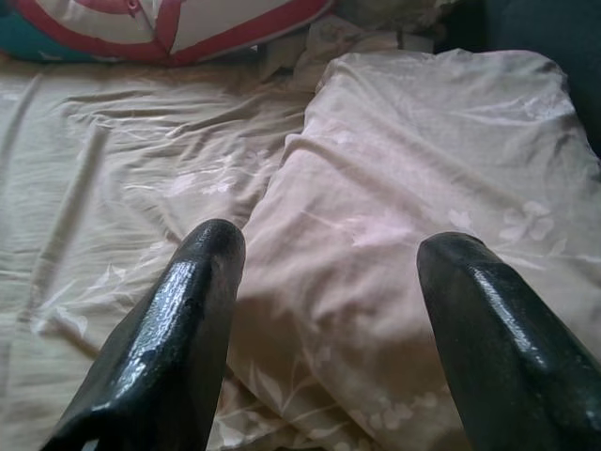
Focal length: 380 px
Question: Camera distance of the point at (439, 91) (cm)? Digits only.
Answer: 52.3

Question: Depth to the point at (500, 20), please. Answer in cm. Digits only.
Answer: 71.4

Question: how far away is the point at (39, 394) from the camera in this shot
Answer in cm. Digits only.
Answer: 32.8

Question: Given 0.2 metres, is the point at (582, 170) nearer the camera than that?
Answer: Nope.

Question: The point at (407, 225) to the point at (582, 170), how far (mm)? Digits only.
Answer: 197

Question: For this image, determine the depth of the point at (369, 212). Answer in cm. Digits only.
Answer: 35.0

